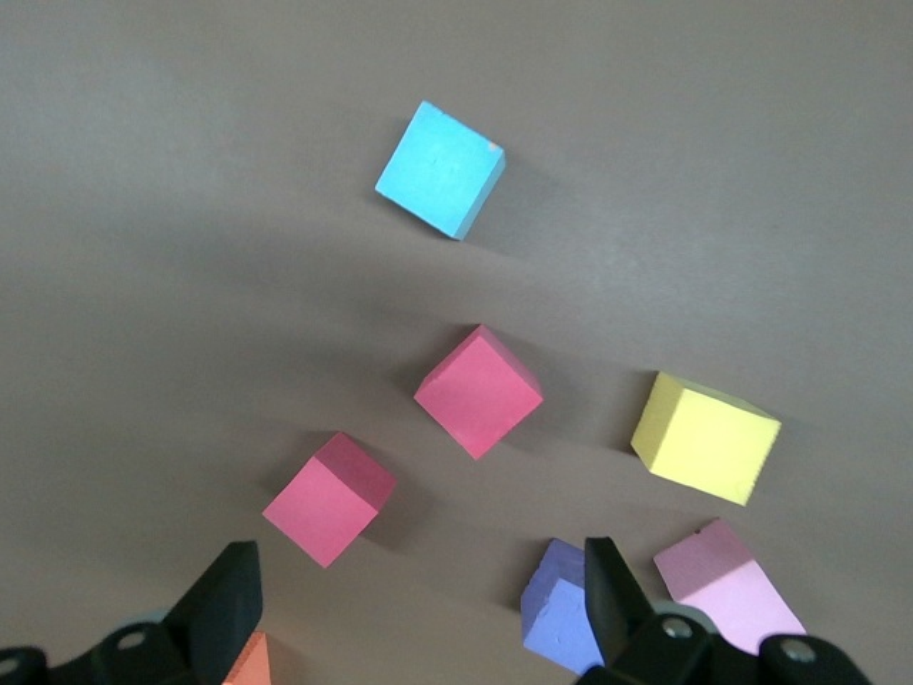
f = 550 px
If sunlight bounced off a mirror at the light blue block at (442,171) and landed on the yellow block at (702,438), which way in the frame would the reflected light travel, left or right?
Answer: right
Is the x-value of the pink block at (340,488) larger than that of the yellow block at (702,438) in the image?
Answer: no
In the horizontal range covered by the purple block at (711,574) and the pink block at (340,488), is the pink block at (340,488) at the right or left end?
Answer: left
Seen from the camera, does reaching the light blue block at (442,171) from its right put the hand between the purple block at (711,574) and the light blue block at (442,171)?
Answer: yes
